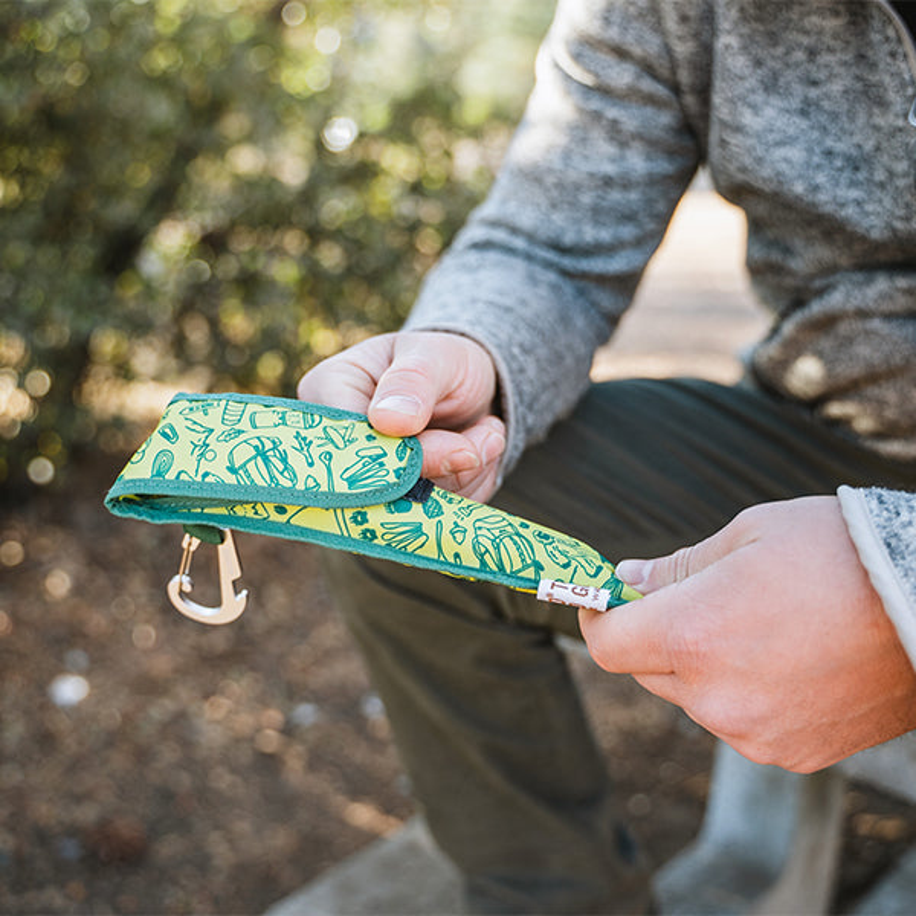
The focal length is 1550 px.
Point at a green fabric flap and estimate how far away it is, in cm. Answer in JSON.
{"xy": [267, 455], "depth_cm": 61.0}
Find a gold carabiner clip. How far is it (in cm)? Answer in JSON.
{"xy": [226, 585], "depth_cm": 62.4}
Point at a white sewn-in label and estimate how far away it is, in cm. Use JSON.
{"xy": [573, 594], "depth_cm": 60.3}
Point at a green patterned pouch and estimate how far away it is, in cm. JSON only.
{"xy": [335, 499], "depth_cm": 60.4}
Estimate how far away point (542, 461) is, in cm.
77.2
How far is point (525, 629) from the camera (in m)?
0.753
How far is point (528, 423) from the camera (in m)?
0.747
